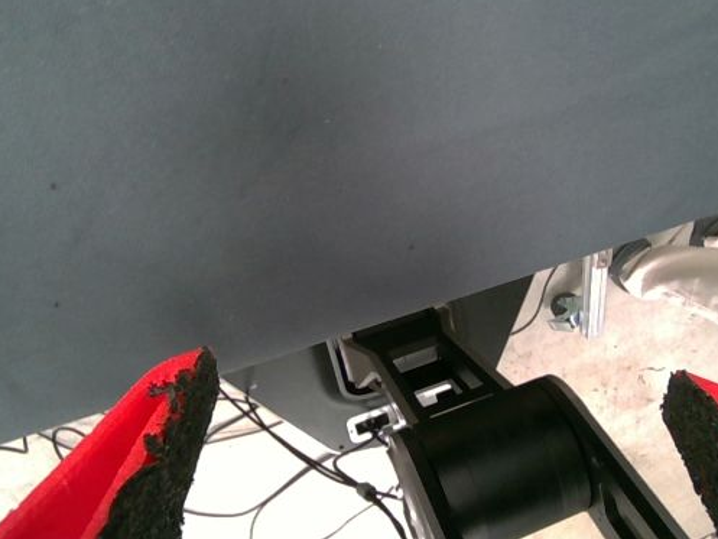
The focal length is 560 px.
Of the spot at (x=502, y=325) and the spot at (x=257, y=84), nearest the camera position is the spot at (x=257, y=84).
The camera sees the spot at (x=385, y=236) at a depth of 19.1cm.
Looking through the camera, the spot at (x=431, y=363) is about 78.8cm away.
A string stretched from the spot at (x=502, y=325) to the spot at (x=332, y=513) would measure 86.4cm.
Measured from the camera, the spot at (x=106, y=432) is 7.7cm away.
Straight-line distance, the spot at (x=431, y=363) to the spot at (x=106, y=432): 73.2cm.
